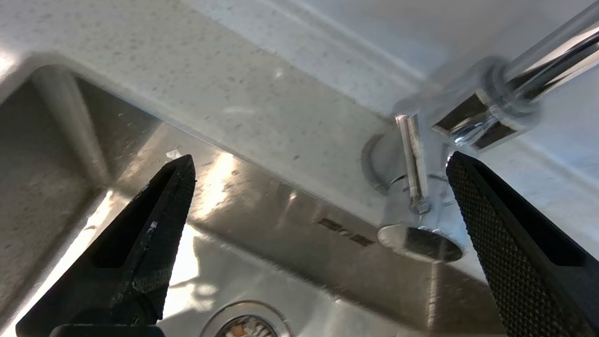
Question: Which of the point at (514, 85) and the point at (19, 102) is at the greater distance from the camera?
Answer: The point at (19, 102)

Question: Depth reading at the point at (248, 99) in centimetres? Roughly is fine.
Answer: 24 cm

Question: Which has the larger distance to the camera, the point at (53, 64) or the point at (296, 50)?
Answer: The point at (296, 50)

Question: Next, the distance between the point at (19, 102) and the point at (514, 85). Use centimetres. Roughly is fine.
Answer: 28 cm

Question: camera to the point at (39, 116) distance pls
Use centimetres. Roughly is fine.
Answer: 23 cm

Question: How far back from the lens is the point at (373, 202) in centimetres? Roughly is fine.
Answer: 25 cm

